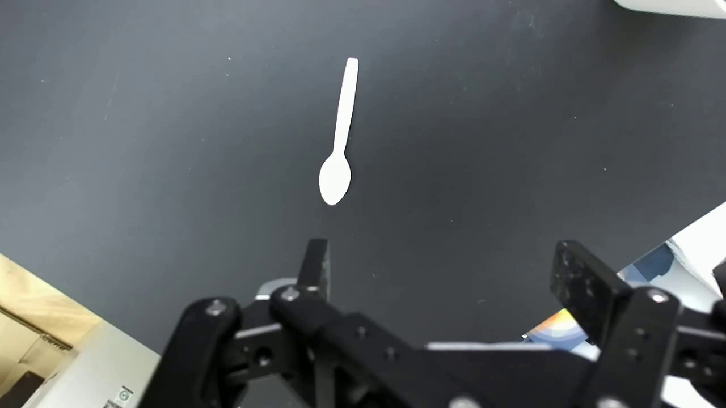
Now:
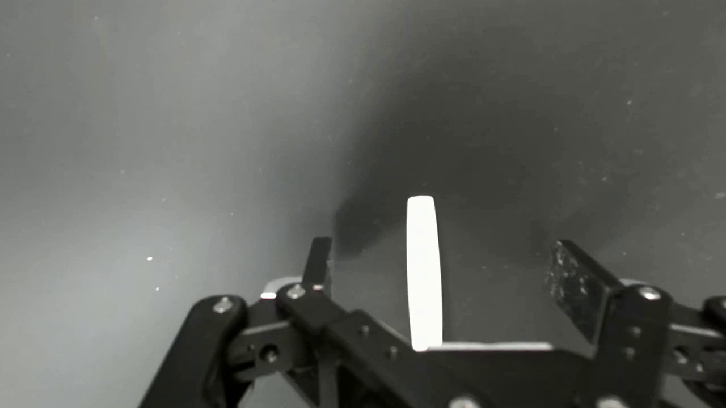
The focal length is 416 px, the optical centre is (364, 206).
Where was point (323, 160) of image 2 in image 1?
[317, 32]
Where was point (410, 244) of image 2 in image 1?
[344, 80]
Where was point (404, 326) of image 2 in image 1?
[333, 121]
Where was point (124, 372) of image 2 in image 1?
[194, 117]
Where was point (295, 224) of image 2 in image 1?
[298, 58]
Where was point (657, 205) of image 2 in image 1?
[443, 87]
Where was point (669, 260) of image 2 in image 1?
[445, 113]
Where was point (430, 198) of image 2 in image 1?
[356, 61]
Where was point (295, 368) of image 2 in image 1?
on the gripper
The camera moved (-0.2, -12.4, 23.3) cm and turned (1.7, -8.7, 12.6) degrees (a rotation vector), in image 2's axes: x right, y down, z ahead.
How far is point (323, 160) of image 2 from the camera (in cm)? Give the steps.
Same point in image 1: (317, 32)
Lens distortion: small
With the camera's turn undone = (317, 32) rotated by (-1.7, 8.7, -12.6) degrees = (345, 55)
Disparity in y = 55 − 160 = -105 px
Pixels from centre = 55 − 206 = -151 px
Depth = (focal length × move down − pixels from centre × move ahead) / disparity = (416 × (-12.4) − (-151) × 23.3) / (-105) = (-5158.4 − (-3518.3)) / (-105) = -1640.1 / (-105) = 15.6 cm
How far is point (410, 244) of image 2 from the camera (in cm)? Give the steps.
Same point in image 1: (344, 80)
Lens distortion: small
With the camera's turn undone = (344, 80) rotated by (-1.7, 8.7, -12.6) degrees = (381, 94)
Disparity in y = 94 − 244 = -150 px
Pixels from centre = 94 − 206 = -112 px
Depth = (focal length × move down − pixels from centre × move ahead) / disparity = (416 × (-12.4) − (-112) × 23.3) / (-150) = (-5158.4 − (-2609.6)) / (-150) = -2548.8 / (-150) = 17.0 cm
